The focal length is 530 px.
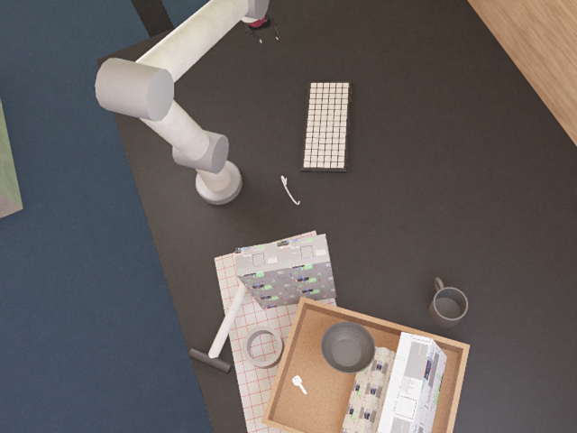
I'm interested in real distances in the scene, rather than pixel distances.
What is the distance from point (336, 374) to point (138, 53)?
3.921 feet

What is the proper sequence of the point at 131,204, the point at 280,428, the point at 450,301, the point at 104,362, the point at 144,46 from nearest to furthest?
the point at 280,428 < the point at 450,301 < the point at 144,46 < the point at 104,362 < the point at 131,204

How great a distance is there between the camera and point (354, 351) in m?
1.241

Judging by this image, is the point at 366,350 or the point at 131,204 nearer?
the point at 366,350

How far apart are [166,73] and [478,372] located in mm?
954

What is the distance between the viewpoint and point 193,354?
1316 mm

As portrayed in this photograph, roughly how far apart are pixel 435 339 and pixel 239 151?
29.75 inches

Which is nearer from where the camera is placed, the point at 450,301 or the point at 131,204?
the point at 450,301

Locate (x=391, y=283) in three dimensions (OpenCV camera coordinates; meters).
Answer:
(0.262, 0.170, 1.349)

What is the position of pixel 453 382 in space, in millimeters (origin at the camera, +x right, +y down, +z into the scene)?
(376, 378, 1209)

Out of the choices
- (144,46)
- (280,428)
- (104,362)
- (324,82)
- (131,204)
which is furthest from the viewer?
(131,204)

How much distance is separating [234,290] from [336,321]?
0.278m

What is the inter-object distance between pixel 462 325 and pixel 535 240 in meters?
0.292

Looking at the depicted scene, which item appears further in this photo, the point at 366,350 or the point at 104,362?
the point at 104,362

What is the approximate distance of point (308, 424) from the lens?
1.242 meters

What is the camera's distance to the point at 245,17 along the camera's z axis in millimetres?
1361

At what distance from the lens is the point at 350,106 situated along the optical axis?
5.087ft

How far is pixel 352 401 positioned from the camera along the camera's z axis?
120.1 centimetres

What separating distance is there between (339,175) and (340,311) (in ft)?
1.335

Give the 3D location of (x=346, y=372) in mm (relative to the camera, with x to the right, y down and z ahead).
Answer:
(130, 347, 1186)

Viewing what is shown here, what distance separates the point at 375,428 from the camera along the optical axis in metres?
1.149

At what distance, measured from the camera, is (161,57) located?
1023mm

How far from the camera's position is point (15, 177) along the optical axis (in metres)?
2.553
